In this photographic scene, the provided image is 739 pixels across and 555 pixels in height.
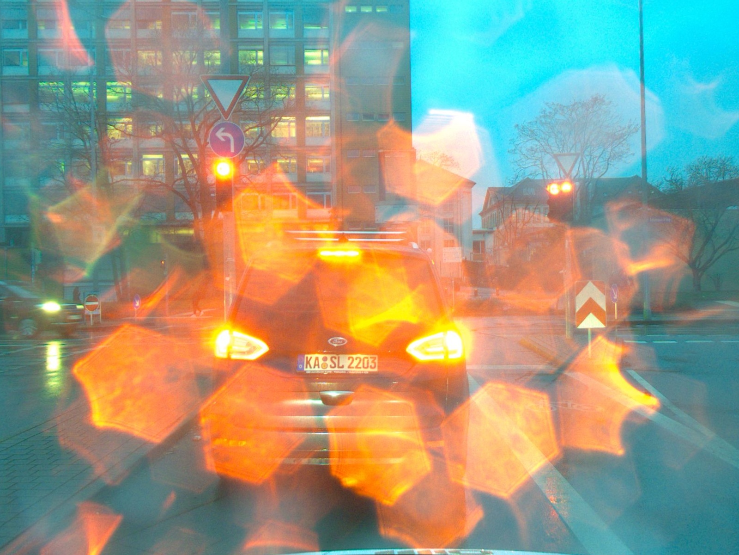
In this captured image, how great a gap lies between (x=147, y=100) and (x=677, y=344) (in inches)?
371

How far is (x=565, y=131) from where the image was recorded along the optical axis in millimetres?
12327

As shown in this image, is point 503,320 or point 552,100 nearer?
point 503,320

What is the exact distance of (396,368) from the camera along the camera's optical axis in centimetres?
471

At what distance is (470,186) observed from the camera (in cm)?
1583

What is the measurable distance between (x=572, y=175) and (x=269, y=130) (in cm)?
648

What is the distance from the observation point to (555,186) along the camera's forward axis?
12431mm

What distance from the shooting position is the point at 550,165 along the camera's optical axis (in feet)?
40.8

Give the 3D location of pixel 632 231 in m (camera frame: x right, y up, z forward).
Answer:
(5.41, 0.89, 15.13)

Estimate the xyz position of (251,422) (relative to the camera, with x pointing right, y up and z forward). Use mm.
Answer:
(-734, -862, 4697)

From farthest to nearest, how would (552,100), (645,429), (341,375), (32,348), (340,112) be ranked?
(32,348) > (552,100) > (340,112) > (645,429) > (341,375)

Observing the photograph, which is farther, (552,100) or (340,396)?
(552,100)

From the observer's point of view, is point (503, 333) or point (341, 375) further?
point (503, 333)

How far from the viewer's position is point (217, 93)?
12.6 metres

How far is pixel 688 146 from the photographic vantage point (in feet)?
38.8

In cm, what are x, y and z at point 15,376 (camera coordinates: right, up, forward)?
(-1283, -343, 2752)

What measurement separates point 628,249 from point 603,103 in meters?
4.12

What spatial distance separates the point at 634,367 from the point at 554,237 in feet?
7.96

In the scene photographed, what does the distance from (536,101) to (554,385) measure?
5941 millimetres

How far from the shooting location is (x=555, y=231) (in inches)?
490

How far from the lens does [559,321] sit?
12.5m

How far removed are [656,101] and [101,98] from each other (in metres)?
10.4

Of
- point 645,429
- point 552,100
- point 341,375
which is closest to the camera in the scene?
point 341,375
